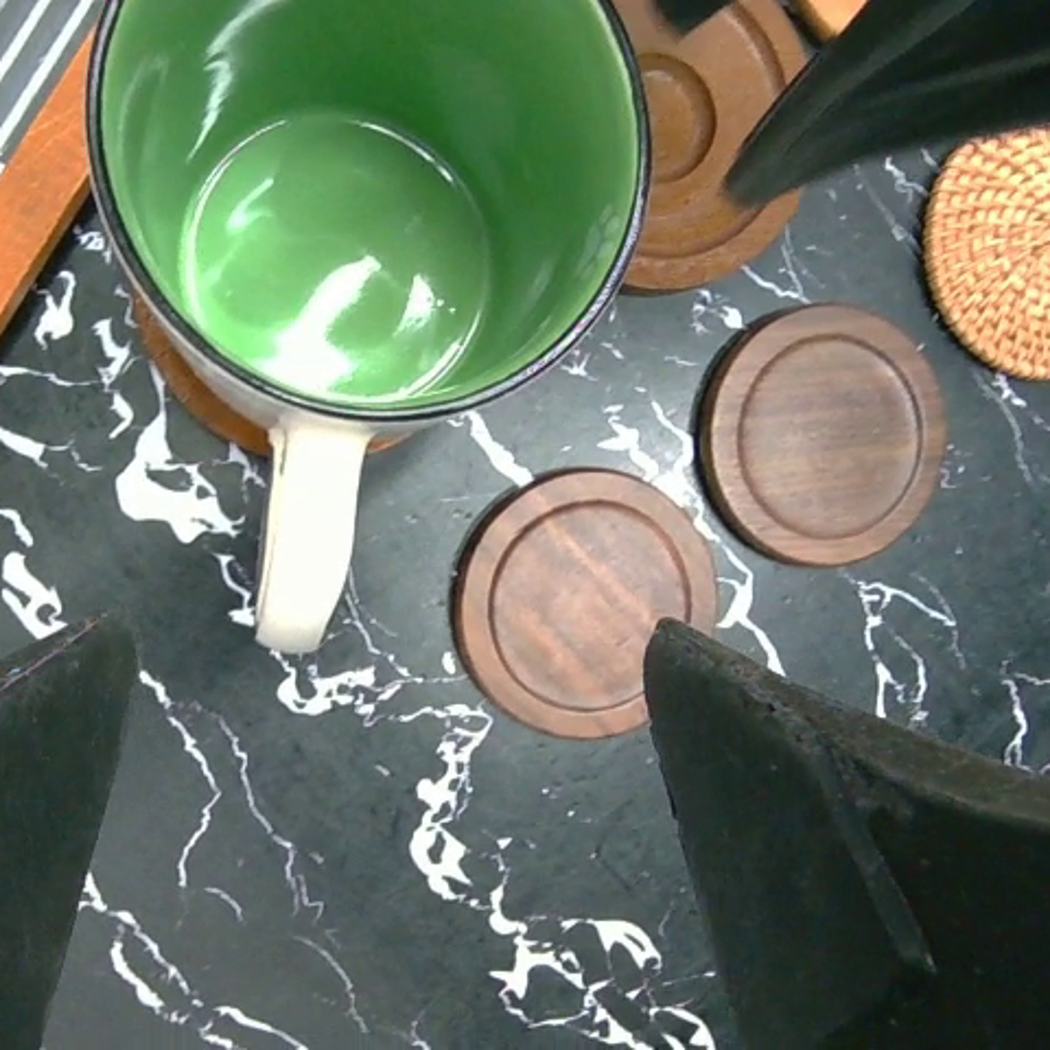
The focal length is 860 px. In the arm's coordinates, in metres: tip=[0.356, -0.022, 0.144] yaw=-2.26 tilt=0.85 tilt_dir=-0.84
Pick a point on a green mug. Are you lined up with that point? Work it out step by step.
Green mug: pixel (372, 202)
Going straight down, the gripper lands at: (328, 576)
Error right in the picture ≈ 0.012 m
Error up in the picture ≈ 0.112 m
Picture right, in the arm's axes = (cos(yaw), sin(yaw)) = (cos(-2.26), sin(-2.26)) = (-0.636, -0.772)
Picture up, in the arm's axes = (-sin(yaw), cos(yaw)) = (0.772, -0.636)
Move = error right * picture right + error up * picture up = 0.012 * (-0.636, -0.772) + 0.112 * (0.772, -0.636) = (0.079, -0.080) m
New position = tip + move = (0.356, -0.022) + (0.079, -0.080) = (0.435, -0.102) m
Length of the move = sqrt(0.079^2 + (-0.080)^2) = 0.112 m
Lined up (within 0.02 m)? 0.112 >= 0.02, so no
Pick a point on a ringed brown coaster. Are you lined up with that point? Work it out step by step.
Ringed brown coaster: pixel (712, 82)
Going straight down, the gripper lands at: (328, 576)
Error right in the picture ≈ 0.122 m
Error up in the picture ≈ 0.160 m
Picture right, in the arm's axes = (cos(yaw), sin(yaw)) = (cos(-2.26), sin(-2.26)) = (-0.636, -0.772)
Picture up, in the arm's axes = (-sin(yaw), cos(yaw)) = (0.772, -0.636)
Move = error right * picture right + error up * picture up = 0.122 * (-0.636, -0.772) + 0.160 * (0.772, -0.636) = (0.046, -0.196) m
New position = tip + move = (0.356, -0.022) + (0.046, -0.196) = (0.402, -0.218) m
Length of the move = sqrt(0.046^2 + (-0.196)^2) = 0.201 m
Lined up (within 0.02 m)? 0.201 >= 0.02, so no
